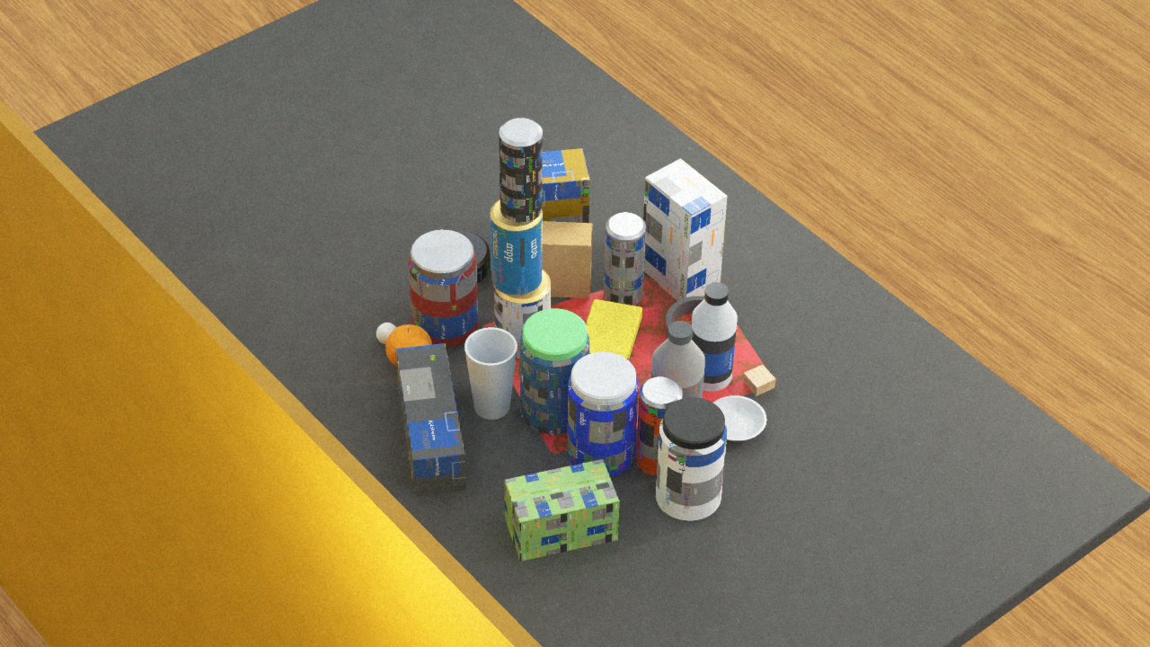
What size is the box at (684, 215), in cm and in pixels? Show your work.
Real span: about 18.7 cm
Edges: (680, 299), (687, 164)
Apparent span = sqrt((687 - 680)^2 + (299 - 164)^2) = 135 px
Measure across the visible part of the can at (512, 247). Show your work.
Real span: about 6.5 cm
Edges: (490, 247), (542, 247)
Apparent span = 542 - 490 = 52 px
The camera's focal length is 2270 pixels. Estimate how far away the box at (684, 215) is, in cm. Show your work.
Distance from the camera = focal length * real span / apparent span = 2270 * 18.7 / 135 = 314.4 cm
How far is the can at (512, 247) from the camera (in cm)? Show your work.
Distance from the camera = focal length * real span / apparent span = 2270 * 6.5 / 52 = 283.8 cm
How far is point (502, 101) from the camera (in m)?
3.377
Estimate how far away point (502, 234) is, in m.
2.854
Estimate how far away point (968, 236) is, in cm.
444.3
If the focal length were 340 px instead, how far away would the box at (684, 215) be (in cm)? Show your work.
Distance from the camera = focal length * real span / apparent span = 340 * 18.7 / 135 = 47.1 cm
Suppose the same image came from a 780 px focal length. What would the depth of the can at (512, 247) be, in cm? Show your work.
Distance from the camera = focal length * real span / apparent span = 780 * 6.5 / 52 = 97.5 cm
